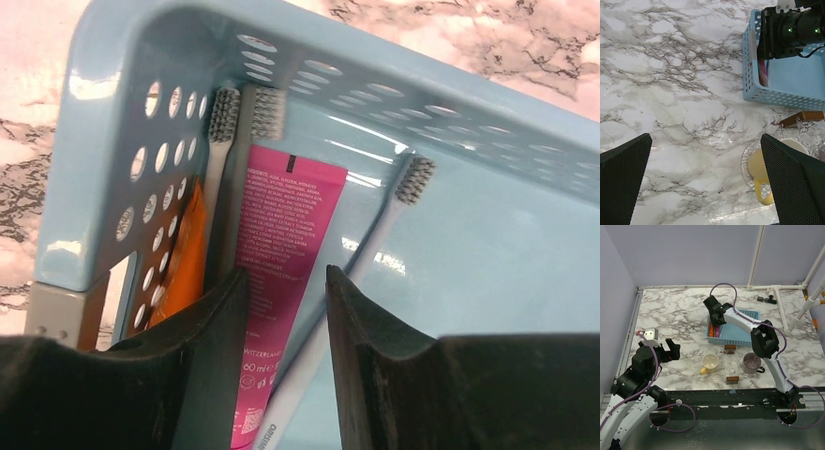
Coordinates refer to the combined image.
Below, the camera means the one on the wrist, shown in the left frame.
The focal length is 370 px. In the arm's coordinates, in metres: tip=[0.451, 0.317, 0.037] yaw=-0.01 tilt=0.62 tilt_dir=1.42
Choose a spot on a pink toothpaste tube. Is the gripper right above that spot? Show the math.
Pink toothpaste tube: at (285, 211)
Going straight down, the gripper lands at: (288, 273)
Offset right in the image ≈ 0.000 m
Offset up in the image ≈ 0.025 m
Image right, in the arm's axes = (cos(yaw), sin(yaw)) = (cos(-0.01), sin(-0.01)) = (1.000, -0.010)
Image up, in the arm's axes = (-sin(yaw), cos(yaw)) = (0.010, 1.000)
Move = offset right · image right + offset up · image up = 0.000 · (1.000, -0.010) + 0.025 · (0.010, 1.000) = (0.000, 0.025) m
New position = tip + move = (0.451, 0.317) + (0.000, 0.025) = (0.451, 0.342) m
Distance to move = √(0.000² + 0.025²) = 0.025 m
Lined up (within 0.02 m)? 0.025 ≥ 0.02, so no
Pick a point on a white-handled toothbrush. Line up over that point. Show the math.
White-handled toothbrush: at (399, 201)
Going straight down, the gripper lands at: (288, 273)
Offset right in the image ≈ 0.050 m
Offset up in the image ≈ 0.025 m
Image right, in the arm's axes = (cos(yaw), sin(yaw)) = (cos(-0.01), sin(-0.01)) = (1.000, -0.010)
Image up, in the arm's axes = (-sin(yaw), cos(yaw)) = (0.010, 1.000)
Move = offset right · image right + offset up · image up = 0.050 · (1.000, -0.010) + 0.025 · (0.010, 1.000) = (0.050, 0.025) m
New position = tip + move = (0.451, 0.317) + (0.050, 0.025) = (0.501, 0.342) m
Distance to move = √(0.050² + 0.025²) = 0.056 m
Lined up to begin with (within 0.02 m)? 0.056 ≥ 0.02, so no
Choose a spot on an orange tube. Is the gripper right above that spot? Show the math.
Orange tube: at (187, 253)
Going straight down, the gripper lands at: (288, 273)
Offset right in the image ≈ -0.037 m
Offset up in the image ≈ 0.014 m
Image right, in the arm's axes = (cos(yaw), sin(yaw)) = (cos(-0.01), sin(-0.01)) = (1.000, -0.010)
Image up, in the arm's axes = (-sin(yaw), cos(yaw)) = (0.010, 1.000)
Move = offset right · image right + offset up · image up = -0.037 · (1.000, -0.010) + 0.014 · (0.010, 1.000) = (-0.037, 0.014) m
New position = tip + move = (0.451, 0.317) + (-0.037, 0.014) = (0.414, 0.331) m
Distance to move = √((-0.037)² + 0.014²) = 0.040 m
Lined up (within 0.02 m)? 0.040 ≥ 0.02, so no
